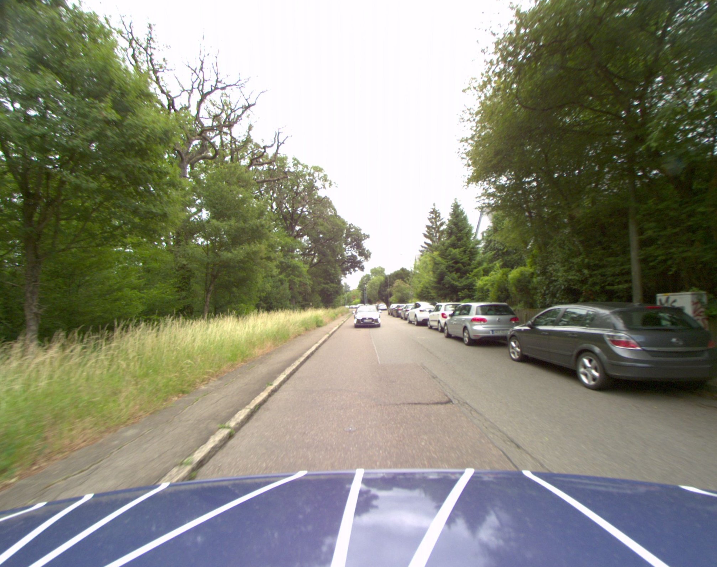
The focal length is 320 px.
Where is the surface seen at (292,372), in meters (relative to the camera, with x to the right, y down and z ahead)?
(-1.56, 2.10, 7.53)

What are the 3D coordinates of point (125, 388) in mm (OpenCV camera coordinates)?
(-3510, 1586, 4827)

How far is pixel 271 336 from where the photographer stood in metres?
11.9

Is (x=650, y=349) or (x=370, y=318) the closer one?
(x=650, y=349)

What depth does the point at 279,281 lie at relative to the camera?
33.9m

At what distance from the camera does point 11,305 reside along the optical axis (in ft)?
25.9

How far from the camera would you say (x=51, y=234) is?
23.1 feet

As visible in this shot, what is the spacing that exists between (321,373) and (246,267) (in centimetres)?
1242

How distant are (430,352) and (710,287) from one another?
22.0 feet

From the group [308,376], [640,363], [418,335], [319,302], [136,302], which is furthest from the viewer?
[319,302]

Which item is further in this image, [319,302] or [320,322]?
[319,302]

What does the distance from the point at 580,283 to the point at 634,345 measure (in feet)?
20.2

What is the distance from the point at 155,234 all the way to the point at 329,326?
15.3 meters

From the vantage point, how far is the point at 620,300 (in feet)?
33.2

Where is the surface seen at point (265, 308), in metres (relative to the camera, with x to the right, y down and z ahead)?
(-8.61, 2.37, 30.22)

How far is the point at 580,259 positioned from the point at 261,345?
34.0 ft

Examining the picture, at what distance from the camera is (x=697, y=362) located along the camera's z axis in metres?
4.61

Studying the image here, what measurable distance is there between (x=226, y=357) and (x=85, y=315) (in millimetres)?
5176

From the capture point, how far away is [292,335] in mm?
14450

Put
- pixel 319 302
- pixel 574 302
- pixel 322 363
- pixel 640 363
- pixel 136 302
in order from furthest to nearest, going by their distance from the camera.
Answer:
1. pixel 319 302
2. pixel 136 302
3. pixel 574 302
4. pixel 322 363
5. pixel 640 363

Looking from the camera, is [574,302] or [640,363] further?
[574,302]

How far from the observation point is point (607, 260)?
9.42 m

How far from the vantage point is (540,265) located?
510 inches
